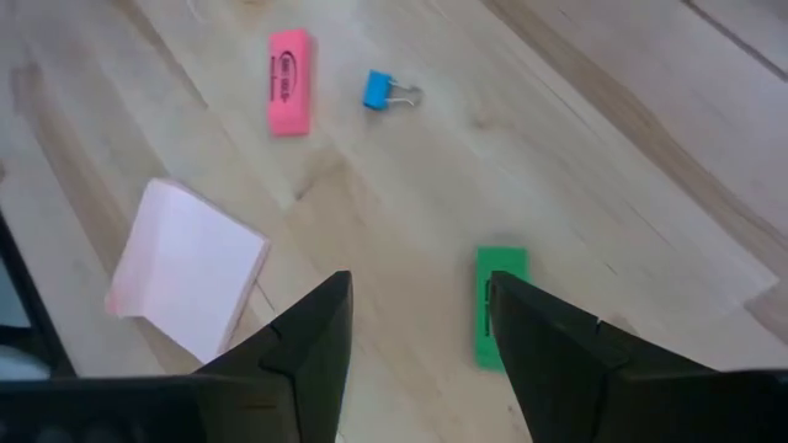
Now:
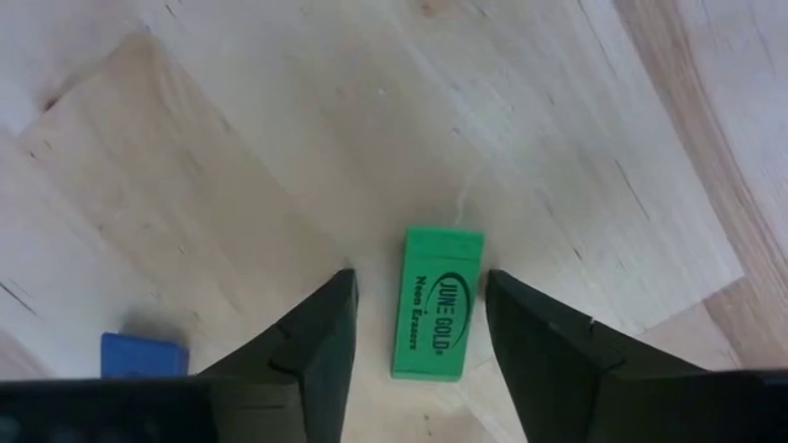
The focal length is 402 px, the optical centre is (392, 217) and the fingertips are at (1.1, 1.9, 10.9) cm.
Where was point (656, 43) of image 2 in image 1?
[634, 125]
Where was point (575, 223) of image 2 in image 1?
[602, 246]
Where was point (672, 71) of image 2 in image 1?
[651, 139]
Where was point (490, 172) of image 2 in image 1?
[531, 213]
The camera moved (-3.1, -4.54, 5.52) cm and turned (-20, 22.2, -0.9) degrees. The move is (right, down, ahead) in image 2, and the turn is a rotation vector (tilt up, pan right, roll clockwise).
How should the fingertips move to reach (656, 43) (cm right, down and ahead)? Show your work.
In image 1: (634, 125)
Lens distortion: small
With the camera's turn undone = (634, 125) rotated by (20, -22.2, 0.9) degrees = (475, -13)
Disparity in x = 475 - 656 = -181 px
Pixels from centre = 475 - 392 = 83 px
Depth = (focal length * move right - pixels from centre * move ahead) / disparity = (402 * (-3.1) - 83 * 5.52) / (-181) = (-1246.2 - 458.16) / (-181) = -1704.36 / (-181) = 9.4 cm
Right of the camera = (x - centre x) * depth / focal length = (656 - 392) * 9.4 / 402 = 6.2 cm
Down from the camera = (y - centre y) * depth / focal length = (43 - 217) * 9.4 / 402 = -4.1 cm
From the fingertips = (right, down, depth) - fingertips = (6.2, -4.1, 9.4) - (1.1, 1.9, 10.9) = (5.1, -6.0, -1.5) cm
Between the fingers? no
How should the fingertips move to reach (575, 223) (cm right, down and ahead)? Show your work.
In image 1: (602, 246)
Lens distortion: small
With the camera's turn undone = (602, 246) rotated by (20, -22.2, 0.9) degrees = (433, 108)
Disparity in x = 433 - 575 = -142 px
Pixels from centre = 433 - 392 = 41 px
Depth = (focal length * move right - pixels from centre * move ahead) / disparity = (402 * (-3.1) - 41 * 5.52) / (-142) = (-1246.2 - 226.32) / (-142) = -1472.52 / (-142) = 10.4 cm
Right of the camera = (x - centre x) * depth / focal length = (575 - 392) * 10.4 / 402 = 4.7 cm
Down from the camera = (y - centre y) * depth / focal length = (223 - 217) * 10.4 / 402 = 0.2 cm
From the fingertips = (right, down, depth) - fingertips = (4.7, 0.2, 10.4) - (1.1, 1.9, 10.9) = (3.6, -1.7, -0.5) cm
Between the fingers? maybe
